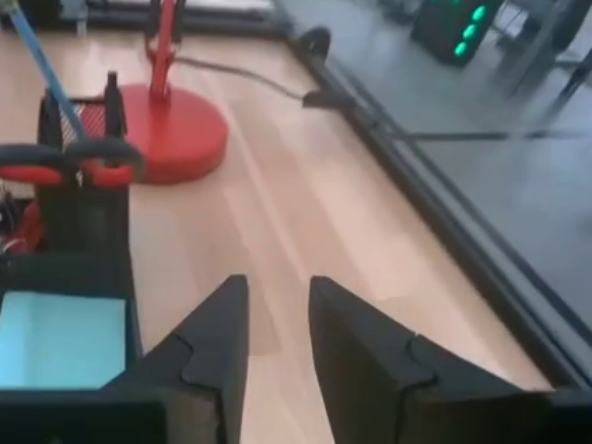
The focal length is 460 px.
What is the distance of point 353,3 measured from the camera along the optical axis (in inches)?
142.87

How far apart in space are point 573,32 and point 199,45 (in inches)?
122.74

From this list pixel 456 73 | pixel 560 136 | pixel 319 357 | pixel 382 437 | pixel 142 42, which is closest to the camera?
pixel 382 437

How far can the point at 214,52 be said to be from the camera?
2.100ft

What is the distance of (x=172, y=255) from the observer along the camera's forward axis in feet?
1.163

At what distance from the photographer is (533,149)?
249.0 centimetres

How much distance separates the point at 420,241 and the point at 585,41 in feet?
11.208

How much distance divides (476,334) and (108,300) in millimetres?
284

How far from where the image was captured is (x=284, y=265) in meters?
0.379

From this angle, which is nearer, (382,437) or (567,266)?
(382,437)

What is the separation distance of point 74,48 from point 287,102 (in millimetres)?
284

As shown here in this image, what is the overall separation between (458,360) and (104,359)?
0.259 metres

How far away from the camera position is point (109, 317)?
0.290 m

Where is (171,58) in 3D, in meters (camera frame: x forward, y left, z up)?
(0.419, 0.118, 0.155)

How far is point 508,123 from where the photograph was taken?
8.692ft

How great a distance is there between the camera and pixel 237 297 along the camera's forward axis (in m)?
0.087

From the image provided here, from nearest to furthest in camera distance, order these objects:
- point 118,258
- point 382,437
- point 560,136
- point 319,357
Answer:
point 382,437 < point 319,357 < point 118,258 < point 560,136

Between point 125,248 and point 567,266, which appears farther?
point 567,266

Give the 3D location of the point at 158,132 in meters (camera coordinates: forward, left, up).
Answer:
(0.420, 0.130, 0.085)

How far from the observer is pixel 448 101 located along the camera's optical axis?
105.45 inches

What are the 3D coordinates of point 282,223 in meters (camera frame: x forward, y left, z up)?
(0.416, 0.014, -0.001)

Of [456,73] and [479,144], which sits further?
[456,73]

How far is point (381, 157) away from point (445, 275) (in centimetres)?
16.1
